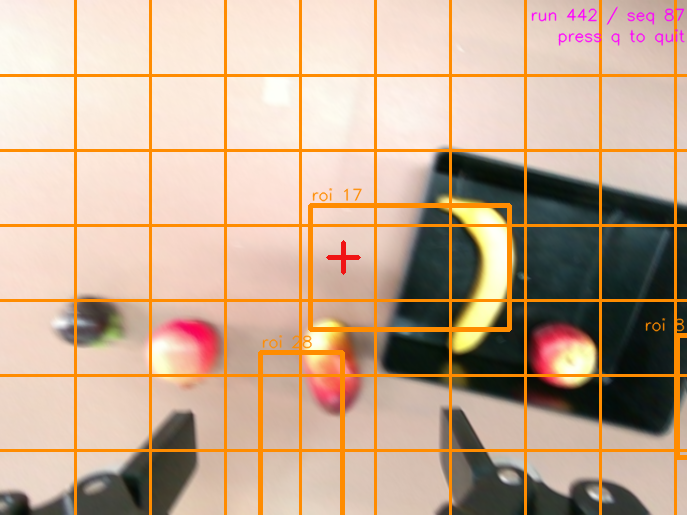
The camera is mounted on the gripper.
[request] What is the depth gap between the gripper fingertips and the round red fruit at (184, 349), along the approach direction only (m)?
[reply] 0.327 m
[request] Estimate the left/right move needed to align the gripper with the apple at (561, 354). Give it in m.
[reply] right 0.255 m
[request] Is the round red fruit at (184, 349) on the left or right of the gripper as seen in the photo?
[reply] left
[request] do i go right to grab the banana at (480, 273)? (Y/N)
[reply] Y
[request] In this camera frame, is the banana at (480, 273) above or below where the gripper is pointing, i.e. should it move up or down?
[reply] up
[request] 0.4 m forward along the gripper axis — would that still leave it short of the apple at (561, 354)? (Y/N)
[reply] N
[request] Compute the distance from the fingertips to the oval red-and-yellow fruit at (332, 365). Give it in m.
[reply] 0.339 m
